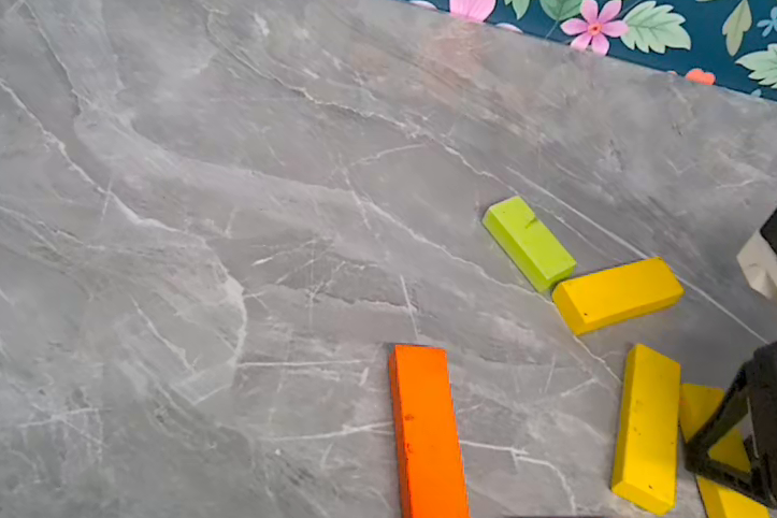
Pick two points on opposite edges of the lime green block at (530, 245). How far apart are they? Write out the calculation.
Real span ≈ 6.2 cm
Endpoints: (497, 204), (560, 281)
Span in pixels = √((560 - 497)² + (281 - 204)²) = 99 px
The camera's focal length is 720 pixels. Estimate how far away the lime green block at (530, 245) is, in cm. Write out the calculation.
Distance = focal length · real span / span in pixels = 720 · 6.2 / 99 = 45.1 cm
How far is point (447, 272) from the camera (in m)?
0.443
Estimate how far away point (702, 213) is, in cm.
56.3
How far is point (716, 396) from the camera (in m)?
0.429
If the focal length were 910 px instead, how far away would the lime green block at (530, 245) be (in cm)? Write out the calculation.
Distance = focal length · real span / span in pixels = 910 · 6.2 / 99 = 57.0 cm
